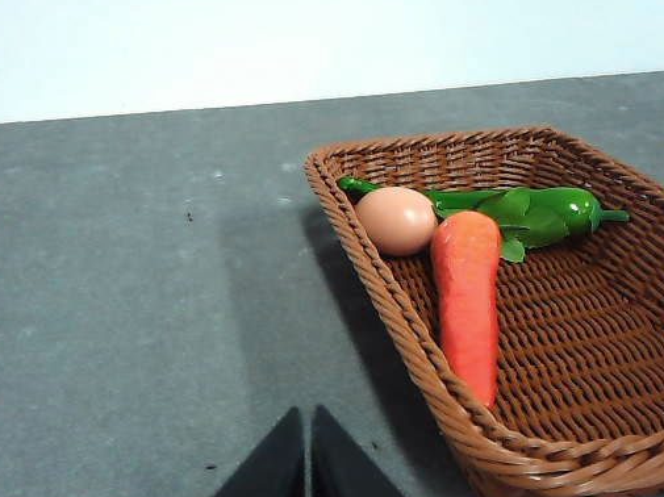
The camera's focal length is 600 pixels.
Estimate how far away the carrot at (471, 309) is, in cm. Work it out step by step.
Actual size ≈ 2.8 cm
Opposite edges: (439, 308), (496, 310)
Size in pixels = √((496 - 439)² + (310 - 308)²) = 57 px
Distance from the camera = focal length · actual size / size in pixels = 600 · 2.8 / 57 = 29.5 cm
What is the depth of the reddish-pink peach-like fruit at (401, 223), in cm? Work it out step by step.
Actual size ≈ 4.8 cm
Opposite edges: (381, 188), (418, 251)
Size in pixels = √((418 - 381)² + (251 - 188)²) = 73 px
Distance from the camera = focal length · actual size / size in pixels = 600 · 4.8 / 73 = 39.5 cm
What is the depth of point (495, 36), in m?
0.752
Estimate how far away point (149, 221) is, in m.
0.469
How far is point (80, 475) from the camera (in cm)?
26.3
